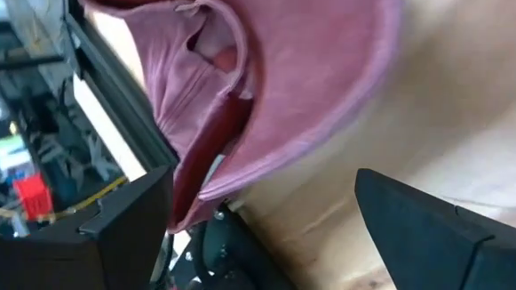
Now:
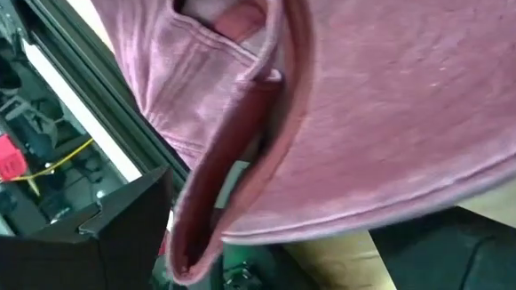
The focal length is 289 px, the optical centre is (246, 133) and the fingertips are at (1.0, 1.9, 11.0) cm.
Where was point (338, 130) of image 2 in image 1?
[271, 126]
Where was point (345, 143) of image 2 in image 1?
[272, 133]
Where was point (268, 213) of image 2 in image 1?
[227, 175]
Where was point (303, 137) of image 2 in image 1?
[254, 132]
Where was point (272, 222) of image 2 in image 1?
[227, 179]
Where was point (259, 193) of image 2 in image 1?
[225, 166]
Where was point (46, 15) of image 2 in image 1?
[98, 59]
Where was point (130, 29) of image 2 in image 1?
[157, 57]
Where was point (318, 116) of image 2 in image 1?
[263, 119]
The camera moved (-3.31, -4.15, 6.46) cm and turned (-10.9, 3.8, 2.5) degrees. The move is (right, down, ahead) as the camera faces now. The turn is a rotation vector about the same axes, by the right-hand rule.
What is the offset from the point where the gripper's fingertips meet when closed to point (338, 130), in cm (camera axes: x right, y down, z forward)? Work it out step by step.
In image 1: (271, 126)
Lens distortion: small
With the camera's turn undone = (271, 126) rotated by (10.9, -3.8, -2.5) degrees = (251, 69)
Shift in x = 251 - 338 = -87 px
Pixels from centre = 251 - 246 = 5 px
Depth = (focal length · move right - pixels from centre · move ahead) / shift = (289 · (-3.31) - 5 · 6.46) / (-87) = (-956.59 - 32.3) / (-87) = -988.89 / (-87) = 11.4 cm
Right of the camera = (x - centre x) · depth / focal length = (338 - 246) · 11.4 / 289 = 3.6 cm
Down from the camera = (y - centre y) · depth / focal length = (130 - 133) · 11.4 / 289 = -0.1 cm
Offset = (right, down, depth) - fingertips = (3.6, -0.1, 11.4) - (1.0, 1.9, 11.0) = (2.6, -2.0, 0.4) cm
Between the fingers? maybe
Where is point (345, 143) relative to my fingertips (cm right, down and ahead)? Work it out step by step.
In image 1: (272, 133)
Lens distortion: small
With the camera's turn undone = (272, 133) rotated by (10.9, -3.8, -2.5) degrees = (252, 77)
Shift in x = 252 - 345 = -93 px
Pixels from centre = 252 - 246 = 6 px
Depth = (focal length · move right - pixels from centre · move ahead) / shift = (289 · (-3.31) - 6 · 6.46) / (-93) = (-956.59 - 38.76) / (-93) = -995.35 / (-93) = 10.7 cm
Right of the camera = (x - centre x) · depth / focal length = (345 - 246) · 10.7 / 289 = 3.7 cm
Down from the camera = (y - centre y) · depth / focal length = (143 - 133) · 10.7 / 289 = 0.4 cm
Offset = (right, down, depth) - fingertips = (3.7, 0.4, 10.7) - (1.0, 1.9, 11.0) = (2.7, -1.5, -0.3) cm
Between the fingers? maybe
